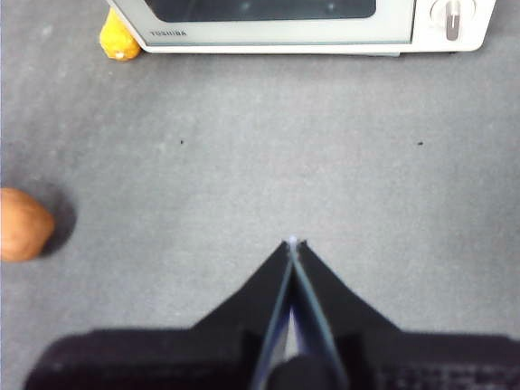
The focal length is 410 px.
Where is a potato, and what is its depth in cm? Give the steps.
Pixel: (19, 223)
Opposite edges: (28, 195), (28, 260)
Apparent span = 260 - 195 = 65 px
Real span ≈ 6.2 cm
Distance = focal length × real span / apparent span = 410 × 6.2 / 65 = 39.1 cm
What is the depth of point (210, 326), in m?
0.078
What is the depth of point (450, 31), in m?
0.361
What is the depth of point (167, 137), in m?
0.444
